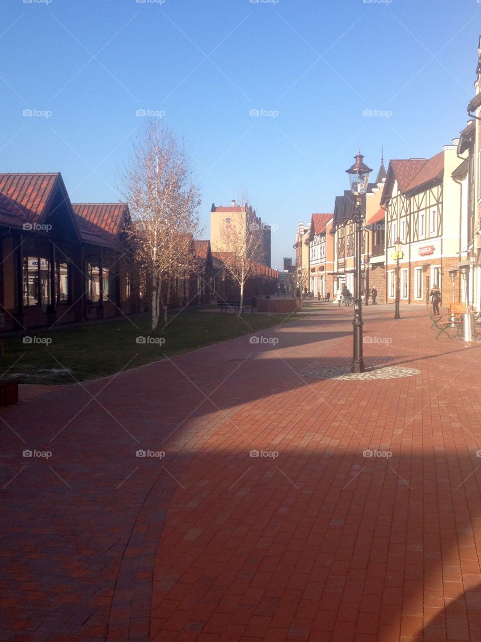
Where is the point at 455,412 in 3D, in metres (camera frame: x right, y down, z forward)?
(2.80, 1.19, 8.55)

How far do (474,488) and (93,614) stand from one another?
10.9ft

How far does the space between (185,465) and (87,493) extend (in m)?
1.09

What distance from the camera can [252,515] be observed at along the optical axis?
5.11m

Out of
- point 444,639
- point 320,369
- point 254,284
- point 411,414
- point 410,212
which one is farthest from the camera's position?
point 254,284

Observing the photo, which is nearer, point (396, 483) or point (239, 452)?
point (396, 483)

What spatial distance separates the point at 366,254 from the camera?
193ft

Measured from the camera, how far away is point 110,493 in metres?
5.76

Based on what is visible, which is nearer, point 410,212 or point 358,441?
point 358,441

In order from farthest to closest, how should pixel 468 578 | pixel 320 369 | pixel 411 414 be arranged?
pixel 320 369 > pixel 411 414 > pixel 468 578

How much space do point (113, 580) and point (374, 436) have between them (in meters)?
3.98

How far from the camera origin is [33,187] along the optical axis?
22.6 meters

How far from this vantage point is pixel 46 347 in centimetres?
1787

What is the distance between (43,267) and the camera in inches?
964

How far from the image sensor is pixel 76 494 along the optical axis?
18.8 feet

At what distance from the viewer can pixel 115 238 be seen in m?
30.0

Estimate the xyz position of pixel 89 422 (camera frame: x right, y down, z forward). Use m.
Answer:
(-1.93, 1.29, 8.49)

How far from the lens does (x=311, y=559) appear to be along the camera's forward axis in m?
4.30

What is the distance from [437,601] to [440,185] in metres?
36.4

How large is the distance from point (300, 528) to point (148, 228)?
18.9m

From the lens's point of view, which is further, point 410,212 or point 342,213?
point 342,213

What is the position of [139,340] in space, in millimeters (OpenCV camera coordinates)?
(-3053, 600, 20048)

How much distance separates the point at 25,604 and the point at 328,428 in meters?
4.66
